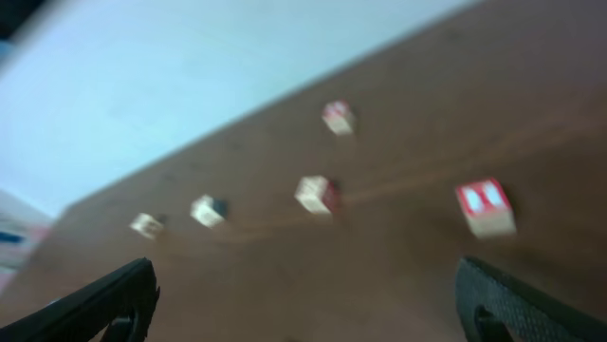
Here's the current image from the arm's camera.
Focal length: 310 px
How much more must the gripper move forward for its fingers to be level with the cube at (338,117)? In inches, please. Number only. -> 14.1
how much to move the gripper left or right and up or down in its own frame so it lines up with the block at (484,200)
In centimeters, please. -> right: 14.3; down: 5.0
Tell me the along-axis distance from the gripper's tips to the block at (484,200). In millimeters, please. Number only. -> 137
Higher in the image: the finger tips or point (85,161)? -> Point (85,161)
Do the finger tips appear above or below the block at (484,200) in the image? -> Below
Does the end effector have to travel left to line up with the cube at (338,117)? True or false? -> False
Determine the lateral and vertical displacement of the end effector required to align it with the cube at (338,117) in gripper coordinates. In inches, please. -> right: 2.0; down: 1.7
